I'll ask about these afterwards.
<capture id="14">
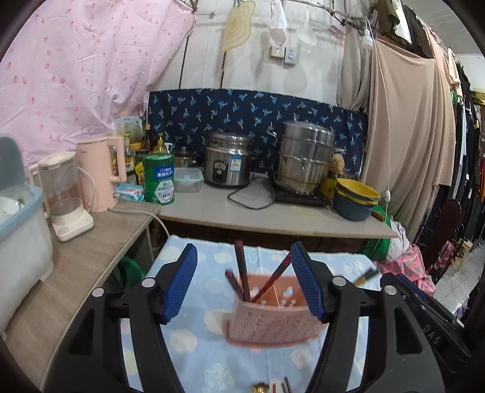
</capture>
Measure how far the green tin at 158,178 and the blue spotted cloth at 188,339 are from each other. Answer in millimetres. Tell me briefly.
~527 mm
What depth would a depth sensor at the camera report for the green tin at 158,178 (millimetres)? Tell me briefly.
About 618 mm from the camera.
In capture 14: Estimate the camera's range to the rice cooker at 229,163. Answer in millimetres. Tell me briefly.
About 849 mm from the camera.
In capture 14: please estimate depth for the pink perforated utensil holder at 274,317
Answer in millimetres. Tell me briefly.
Maybe 216 mm.
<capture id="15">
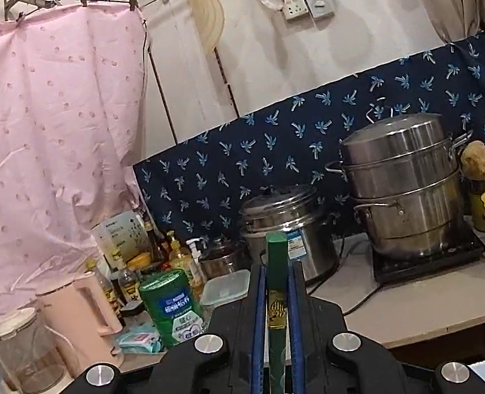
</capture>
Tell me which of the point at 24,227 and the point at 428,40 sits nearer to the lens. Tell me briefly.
It's the point at 24,227.
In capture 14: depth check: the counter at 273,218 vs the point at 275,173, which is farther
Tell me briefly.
My answer is the point at 275,173.
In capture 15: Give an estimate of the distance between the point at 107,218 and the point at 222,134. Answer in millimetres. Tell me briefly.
Somewhere around 522 mm.
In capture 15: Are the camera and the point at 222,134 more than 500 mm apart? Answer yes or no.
Yes.
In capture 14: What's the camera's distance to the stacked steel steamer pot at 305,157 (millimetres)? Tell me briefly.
Roughly 751 mm from the viewpoint.
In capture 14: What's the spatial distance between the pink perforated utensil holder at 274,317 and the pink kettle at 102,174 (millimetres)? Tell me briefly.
Best guess: 607 mm.
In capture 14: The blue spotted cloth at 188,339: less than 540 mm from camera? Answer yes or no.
Yes.
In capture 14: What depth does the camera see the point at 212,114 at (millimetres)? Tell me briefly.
1032 mm from the camera.
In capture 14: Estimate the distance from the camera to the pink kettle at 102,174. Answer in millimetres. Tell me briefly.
It's 470 mm away.
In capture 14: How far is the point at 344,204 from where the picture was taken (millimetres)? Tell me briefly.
754 mm or so.
